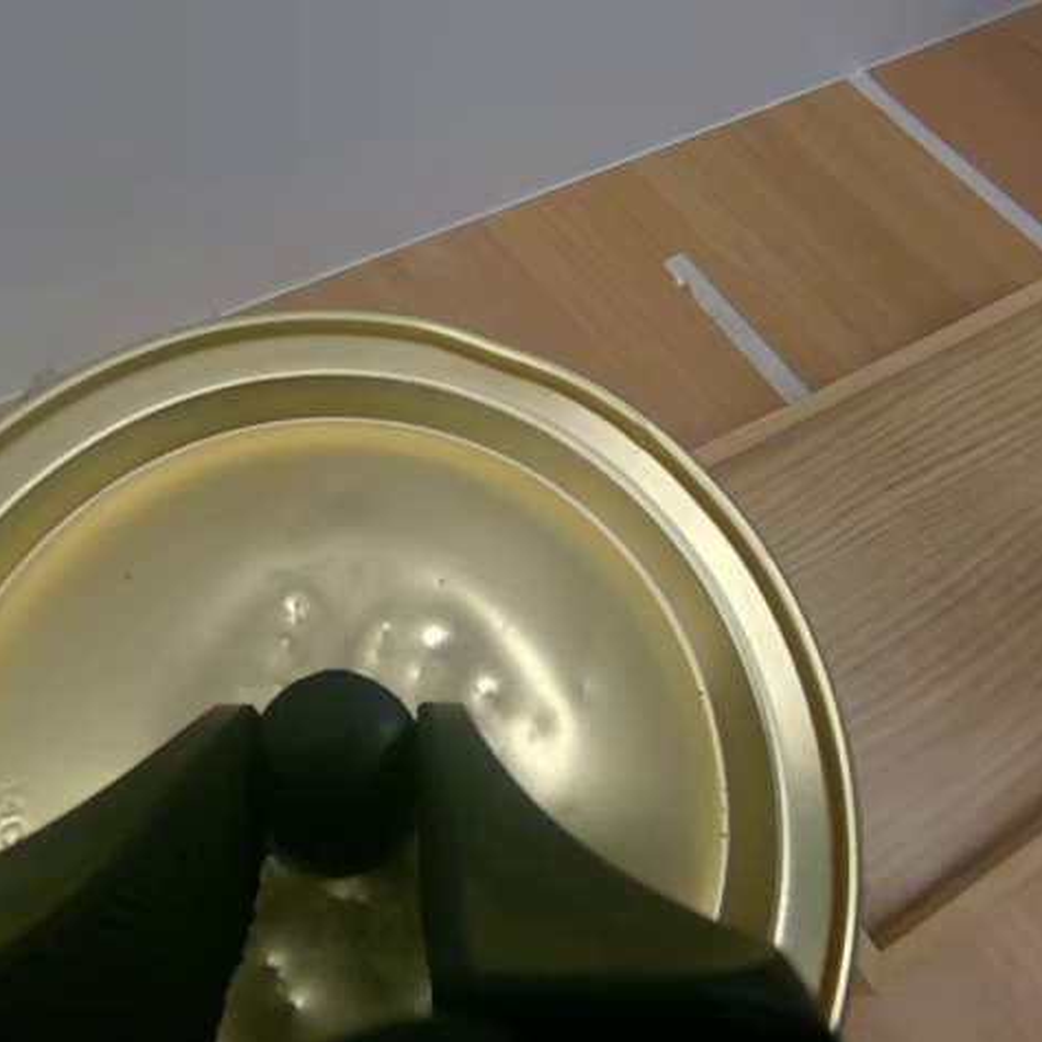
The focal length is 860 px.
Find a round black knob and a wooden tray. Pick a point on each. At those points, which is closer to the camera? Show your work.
Round black knob: at (338, 777), depth ≈ 11.0 cm
Wooden tray: at (929, 499), depth ≈ 31.1 cm
Comparison: 11.0 < 31.1
Closer: round black knob
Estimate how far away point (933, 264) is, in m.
0.377
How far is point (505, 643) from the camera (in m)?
0.144
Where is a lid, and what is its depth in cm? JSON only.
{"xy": [246, 505], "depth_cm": 14.8}
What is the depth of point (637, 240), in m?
0.375
